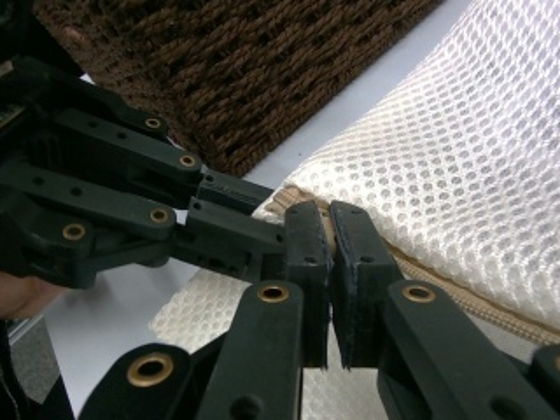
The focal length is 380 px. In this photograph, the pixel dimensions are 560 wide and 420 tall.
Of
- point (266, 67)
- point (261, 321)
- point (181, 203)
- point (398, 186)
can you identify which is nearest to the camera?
point (261, 321)

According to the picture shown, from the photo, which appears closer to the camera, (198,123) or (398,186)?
(398,186)

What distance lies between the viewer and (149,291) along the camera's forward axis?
7.18 inches

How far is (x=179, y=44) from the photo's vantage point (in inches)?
6.14

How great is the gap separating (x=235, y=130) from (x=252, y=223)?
0.090 m

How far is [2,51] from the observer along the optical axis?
0.105m

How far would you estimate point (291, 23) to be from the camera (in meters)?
0.178

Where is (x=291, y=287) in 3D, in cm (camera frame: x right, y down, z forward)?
(0.2, 1.4, 6.9)

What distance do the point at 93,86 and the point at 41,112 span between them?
2.1 cm

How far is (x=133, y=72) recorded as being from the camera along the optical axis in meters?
0.186

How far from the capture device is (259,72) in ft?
0.590

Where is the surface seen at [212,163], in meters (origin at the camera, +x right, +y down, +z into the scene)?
(-0.034, -0.024, 0.195)

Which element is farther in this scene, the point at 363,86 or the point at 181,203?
the point at 363,86

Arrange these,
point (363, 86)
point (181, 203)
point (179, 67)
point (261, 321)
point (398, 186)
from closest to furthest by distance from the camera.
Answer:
point (261, 321) < point (398, 186) < point (181, 203) < point (179, 67) < point (363, 86)

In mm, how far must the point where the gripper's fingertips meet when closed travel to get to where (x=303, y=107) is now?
109

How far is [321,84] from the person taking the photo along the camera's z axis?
0.201m

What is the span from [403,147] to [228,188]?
5.7 cm

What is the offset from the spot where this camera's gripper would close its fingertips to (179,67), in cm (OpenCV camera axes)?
(-5.4, -6.8, 4.8)

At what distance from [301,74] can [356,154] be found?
0.104 meters

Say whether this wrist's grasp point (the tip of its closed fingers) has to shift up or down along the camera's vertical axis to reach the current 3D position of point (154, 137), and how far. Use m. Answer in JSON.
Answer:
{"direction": "up", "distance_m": 0.034}

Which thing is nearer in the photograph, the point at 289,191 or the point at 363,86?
the point at 289,191

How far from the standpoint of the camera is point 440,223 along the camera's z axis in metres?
0.091

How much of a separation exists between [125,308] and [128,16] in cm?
12.7

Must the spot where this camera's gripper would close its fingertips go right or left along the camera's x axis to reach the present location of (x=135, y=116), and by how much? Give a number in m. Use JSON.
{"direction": "left", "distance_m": 0.063}

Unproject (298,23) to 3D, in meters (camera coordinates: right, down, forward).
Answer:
(0.009, -0.089, 0.180)

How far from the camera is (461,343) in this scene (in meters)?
0.055

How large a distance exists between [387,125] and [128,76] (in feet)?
0.514
